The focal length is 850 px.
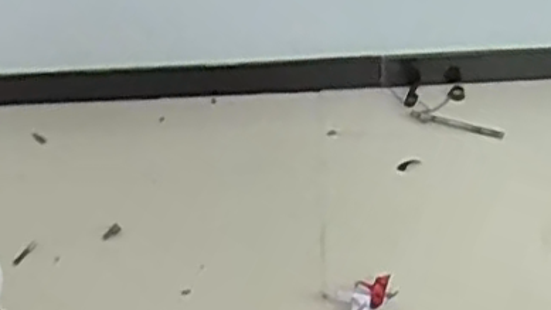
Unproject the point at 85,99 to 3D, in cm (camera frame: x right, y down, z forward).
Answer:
(-23.6, -6.9, 107.1)

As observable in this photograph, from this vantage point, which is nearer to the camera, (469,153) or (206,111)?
(469,153)

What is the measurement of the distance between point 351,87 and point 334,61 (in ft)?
0.136

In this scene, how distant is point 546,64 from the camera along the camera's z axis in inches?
39.11

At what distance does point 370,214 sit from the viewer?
101.3 centimetres

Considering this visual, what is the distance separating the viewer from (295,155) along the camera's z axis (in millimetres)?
1041

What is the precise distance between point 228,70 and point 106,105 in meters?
0.189

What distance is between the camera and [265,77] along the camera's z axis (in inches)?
40.44

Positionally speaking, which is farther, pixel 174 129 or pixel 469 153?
pixel 174 129

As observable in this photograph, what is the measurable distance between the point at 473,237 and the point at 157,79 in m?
0.417

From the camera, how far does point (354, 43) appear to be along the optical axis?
953mm

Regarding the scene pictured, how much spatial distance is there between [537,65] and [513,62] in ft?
0.094

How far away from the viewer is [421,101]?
1024mm

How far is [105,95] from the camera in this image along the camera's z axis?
3.485 feet

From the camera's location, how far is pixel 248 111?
3.473 feet

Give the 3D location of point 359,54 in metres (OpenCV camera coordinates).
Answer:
(0.098, -0.118, 0.988)

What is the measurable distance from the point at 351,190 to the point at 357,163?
0.035 metres

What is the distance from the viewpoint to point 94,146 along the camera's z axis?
42.08 inches

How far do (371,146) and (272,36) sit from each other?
0.593 feet

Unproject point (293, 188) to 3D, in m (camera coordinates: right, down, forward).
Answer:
(0.023, 0.041, 1.035)
